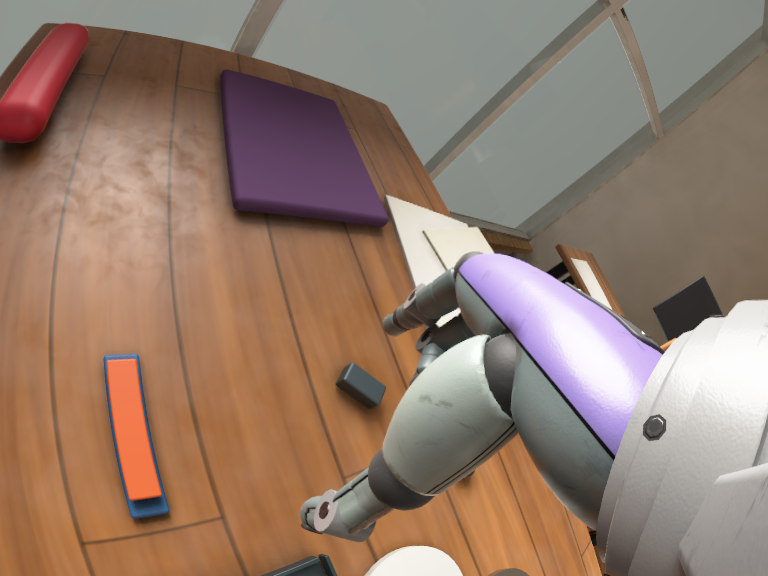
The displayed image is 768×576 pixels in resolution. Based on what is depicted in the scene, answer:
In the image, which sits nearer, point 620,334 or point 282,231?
point 620,334

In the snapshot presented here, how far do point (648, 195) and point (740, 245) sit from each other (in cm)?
74.2

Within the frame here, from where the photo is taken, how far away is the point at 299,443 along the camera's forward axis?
0.297 m

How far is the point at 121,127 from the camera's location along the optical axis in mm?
332

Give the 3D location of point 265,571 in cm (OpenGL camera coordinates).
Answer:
(-9.5, -22.8, -21.3)

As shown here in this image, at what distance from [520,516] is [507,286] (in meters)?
0.471

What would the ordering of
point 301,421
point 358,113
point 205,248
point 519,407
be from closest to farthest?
point 519,407 → point 301,421 → point 205,248 → point 358,113

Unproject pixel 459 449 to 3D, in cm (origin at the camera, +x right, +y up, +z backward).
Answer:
(1.8, -3.9, -7.9)

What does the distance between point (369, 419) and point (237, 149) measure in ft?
1.190

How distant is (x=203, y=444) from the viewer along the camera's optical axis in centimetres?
24.5

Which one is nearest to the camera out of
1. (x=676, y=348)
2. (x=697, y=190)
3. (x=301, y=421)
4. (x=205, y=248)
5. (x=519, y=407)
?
(x=676, y=348)

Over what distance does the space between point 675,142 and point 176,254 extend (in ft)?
9.046

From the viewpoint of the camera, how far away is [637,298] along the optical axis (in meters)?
2.003

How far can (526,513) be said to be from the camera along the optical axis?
412mm

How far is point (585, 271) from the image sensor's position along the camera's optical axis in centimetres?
133.2

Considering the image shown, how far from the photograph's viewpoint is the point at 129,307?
0.851 feet

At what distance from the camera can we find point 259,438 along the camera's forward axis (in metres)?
0.278

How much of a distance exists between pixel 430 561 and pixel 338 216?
0.431m

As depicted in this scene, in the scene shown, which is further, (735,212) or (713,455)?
(735,212)

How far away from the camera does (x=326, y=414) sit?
33.0 cm

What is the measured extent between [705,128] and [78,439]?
2.968m

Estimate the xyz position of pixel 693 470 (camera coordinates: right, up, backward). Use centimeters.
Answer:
(3.8, -2.2, -2.8)

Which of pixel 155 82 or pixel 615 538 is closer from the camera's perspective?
pixel 615 538
